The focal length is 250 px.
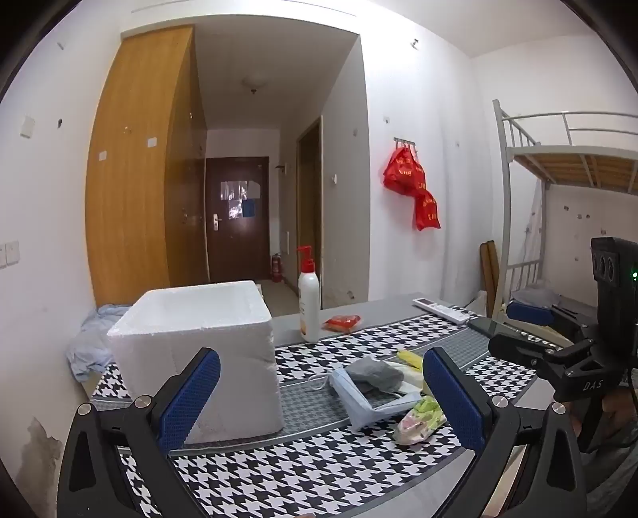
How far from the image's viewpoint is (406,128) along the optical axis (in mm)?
1492

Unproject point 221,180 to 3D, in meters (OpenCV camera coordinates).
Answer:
(-1.567, -1.517, 3.419)

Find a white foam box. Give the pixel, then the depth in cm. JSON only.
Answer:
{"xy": [240, 372], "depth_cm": 22.8}

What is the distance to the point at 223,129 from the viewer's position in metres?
3.223

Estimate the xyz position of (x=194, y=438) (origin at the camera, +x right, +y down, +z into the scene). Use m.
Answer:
(-0.153, 0.197, 0.221)

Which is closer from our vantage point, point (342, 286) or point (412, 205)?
point (412, 205)

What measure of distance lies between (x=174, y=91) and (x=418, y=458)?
1.858 metres

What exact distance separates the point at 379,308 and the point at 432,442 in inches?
18.63

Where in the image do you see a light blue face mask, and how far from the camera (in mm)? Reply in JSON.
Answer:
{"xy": [359, 399], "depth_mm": 270}

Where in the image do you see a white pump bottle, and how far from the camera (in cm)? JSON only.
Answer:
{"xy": [309, 299], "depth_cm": 48.7}

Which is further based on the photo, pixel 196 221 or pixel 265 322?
pixel 196 221

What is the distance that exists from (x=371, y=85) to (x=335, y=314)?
1.630 meters

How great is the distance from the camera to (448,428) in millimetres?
249

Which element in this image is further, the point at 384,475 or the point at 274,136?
the point at 274,136

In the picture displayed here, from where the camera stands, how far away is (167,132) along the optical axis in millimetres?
1050

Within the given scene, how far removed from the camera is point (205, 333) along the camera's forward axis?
206mm

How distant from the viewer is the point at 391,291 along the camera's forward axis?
1.726 m

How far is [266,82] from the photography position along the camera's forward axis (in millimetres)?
1997

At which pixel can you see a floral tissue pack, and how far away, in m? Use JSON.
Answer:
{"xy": [419, 418], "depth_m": 0.248}

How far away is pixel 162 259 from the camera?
1218 mm

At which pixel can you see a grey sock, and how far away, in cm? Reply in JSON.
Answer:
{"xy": [373, 375], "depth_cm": 32.7}

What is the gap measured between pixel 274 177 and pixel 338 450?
13.111 feet
